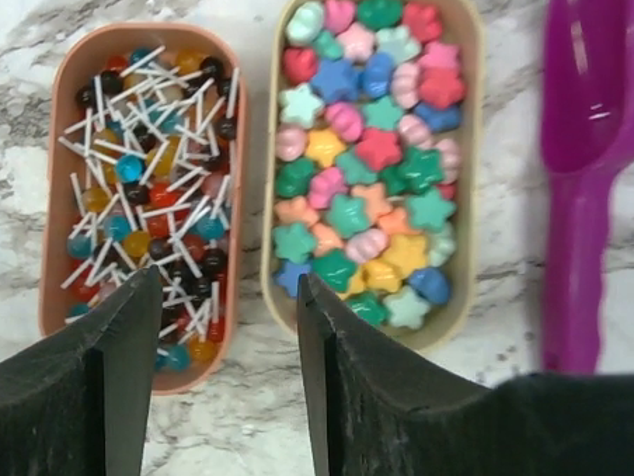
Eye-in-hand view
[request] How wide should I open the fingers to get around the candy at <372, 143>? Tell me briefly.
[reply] Looks like 2.2cm.
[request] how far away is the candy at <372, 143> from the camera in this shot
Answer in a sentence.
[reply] It's about 28.1cm away.
